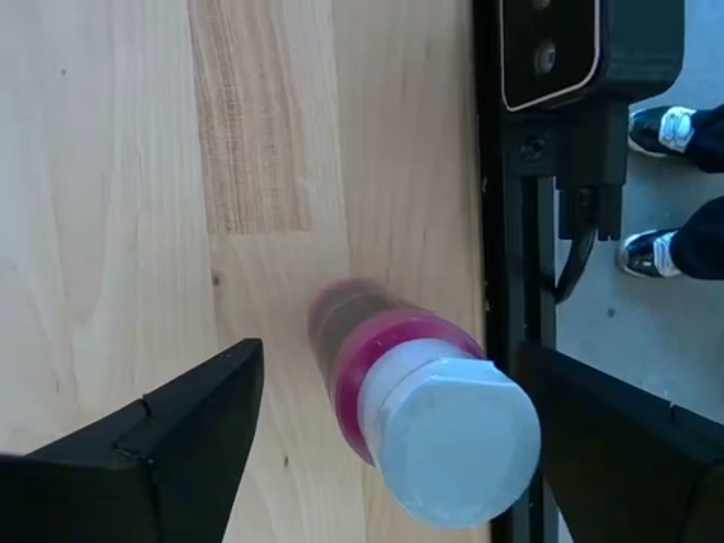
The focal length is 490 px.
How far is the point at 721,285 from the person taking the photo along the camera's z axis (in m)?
1.191

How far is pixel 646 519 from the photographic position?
0.222 feet

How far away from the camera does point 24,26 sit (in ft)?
0.478

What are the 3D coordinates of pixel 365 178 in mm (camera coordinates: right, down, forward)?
(1, -32, 171)

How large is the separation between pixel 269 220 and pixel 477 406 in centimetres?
10.8

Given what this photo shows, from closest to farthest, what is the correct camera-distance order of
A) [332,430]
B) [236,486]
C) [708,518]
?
1. [708,518]
2. [236,486]
3. [332,430]

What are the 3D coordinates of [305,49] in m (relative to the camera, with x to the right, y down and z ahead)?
(-0.019, -0.075, 0.163)

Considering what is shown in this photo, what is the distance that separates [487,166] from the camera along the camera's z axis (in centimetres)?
18.0

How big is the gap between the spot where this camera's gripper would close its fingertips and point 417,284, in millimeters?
72

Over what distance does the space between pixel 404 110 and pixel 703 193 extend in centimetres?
122.8

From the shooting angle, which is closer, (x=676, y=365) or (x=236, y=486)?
(x=236, y=486)

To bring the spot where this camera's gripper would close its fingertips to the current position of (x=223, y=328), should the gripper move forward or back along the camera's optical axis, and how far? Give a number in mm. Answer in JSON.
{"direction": "forward", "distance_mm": 56}

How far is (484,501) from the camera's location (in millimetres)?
78

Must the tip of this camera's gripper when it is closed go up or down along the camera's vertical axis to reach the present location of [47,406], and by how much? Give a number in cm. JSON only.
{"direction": "down", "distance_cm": 2.5}

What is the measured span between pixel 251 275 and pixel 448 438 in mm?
106

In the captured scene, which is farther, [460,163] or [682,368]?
[682,368]

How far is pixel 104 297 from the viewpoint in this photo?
6.18 inches

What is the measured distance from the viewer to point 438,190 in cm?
17.7

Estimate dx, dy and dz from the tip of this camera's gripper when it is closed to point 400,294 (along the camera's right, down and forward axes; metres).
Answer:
(0.008, -0.012, 0.068)

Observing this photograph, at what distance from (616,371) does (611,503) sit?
4.061 ft

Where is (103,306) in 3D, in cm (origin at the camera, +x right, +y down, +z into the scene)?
(-8.5, 1.2, 15.7)

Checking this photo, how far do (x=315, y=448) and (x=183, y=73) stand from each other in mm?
136

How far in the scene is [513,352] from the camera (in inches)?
7.26

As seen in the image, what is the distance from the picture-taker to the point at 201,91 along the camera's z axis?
15.8 centimetres

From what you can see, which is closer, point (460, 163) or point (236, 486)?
point (236, 486)

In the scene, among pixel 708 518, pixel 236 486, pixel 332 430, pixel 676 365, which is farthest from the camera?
pixel 676 365

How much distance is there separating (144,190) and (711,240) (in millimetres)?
1119
